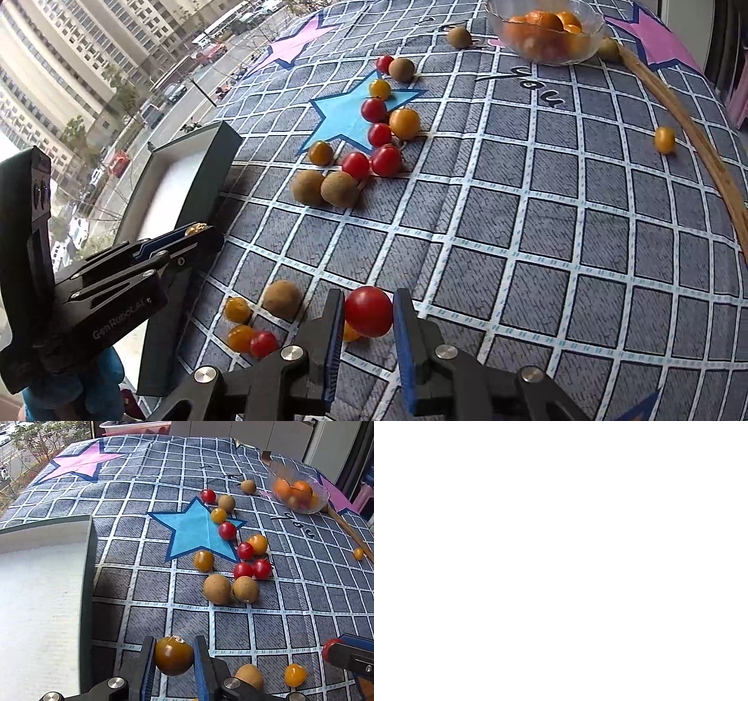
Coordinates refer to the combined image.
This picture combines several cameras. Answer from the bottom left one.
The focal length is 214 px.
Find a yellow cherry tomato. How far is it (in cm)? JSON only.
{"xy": [173, 656], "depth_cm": 10.7}
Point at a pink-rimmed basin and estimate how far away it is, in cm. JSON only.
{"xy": [138, 425], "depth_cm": 73.9}
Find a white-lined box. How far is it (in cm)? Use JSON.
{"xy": [10, 614], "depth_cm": 16.0}
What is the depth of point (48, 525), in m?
0.18
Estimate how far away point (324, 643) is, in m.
0.18
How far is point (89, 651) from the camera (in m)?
0.14
